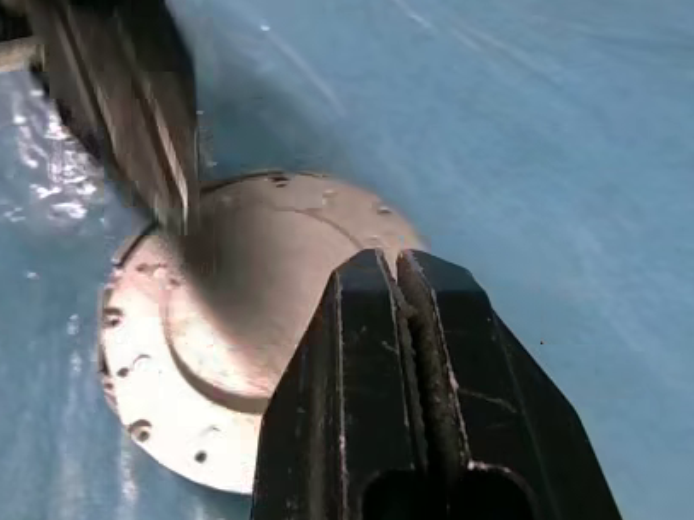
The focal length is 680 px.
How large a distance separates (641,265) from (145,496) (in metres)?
0.167

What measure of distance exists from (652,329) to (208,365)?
0.132m

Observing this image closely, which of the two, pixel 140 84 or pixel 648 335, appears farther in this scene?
pixel 648 335

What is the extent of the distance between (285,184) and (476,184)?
78mm

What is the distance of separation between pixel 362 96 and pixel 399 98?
0.015m

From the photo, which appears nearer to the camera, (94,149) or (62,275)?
(94,149)

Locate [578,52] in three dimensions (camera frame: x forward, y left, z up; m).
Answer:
(0.273, -0.094, 0.084)

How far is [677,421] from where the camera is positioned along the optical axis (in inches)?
7.70

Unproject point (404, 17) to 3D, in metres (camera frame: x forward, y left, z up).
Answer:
(0.293, -0.026, 0.107)

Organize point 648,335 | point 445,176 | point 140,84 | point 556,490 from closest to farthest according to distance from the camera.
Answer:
point 556,490
point 140,84
point 648,335
point 445,176

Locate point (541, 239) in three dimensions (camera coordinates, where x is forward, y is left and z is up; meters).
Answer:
(0.230, -0.065, 0.007)

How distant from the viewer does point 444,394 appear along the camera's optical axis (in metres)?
0.068

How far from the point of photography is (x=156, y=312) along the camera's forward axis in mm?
184

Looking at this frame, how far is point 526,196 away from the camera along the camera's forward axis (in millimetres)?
239

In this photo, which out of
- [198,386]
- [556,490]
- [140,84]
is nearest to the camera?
[556,490]

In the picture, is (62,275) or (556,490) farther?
(62,275)

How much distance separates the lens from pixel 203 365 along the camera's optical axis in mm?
176

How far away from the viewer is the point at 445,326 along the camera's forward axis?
0.074m

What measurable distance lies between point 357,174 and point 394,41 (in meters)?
0.073

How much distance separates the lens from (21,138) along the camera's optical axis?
0.269 m

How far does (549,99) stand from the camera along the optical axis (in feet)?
0.859

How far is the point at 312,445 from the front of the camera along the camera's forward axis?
0.211 feet

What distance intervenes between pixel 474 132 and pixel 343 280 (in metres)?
0.188
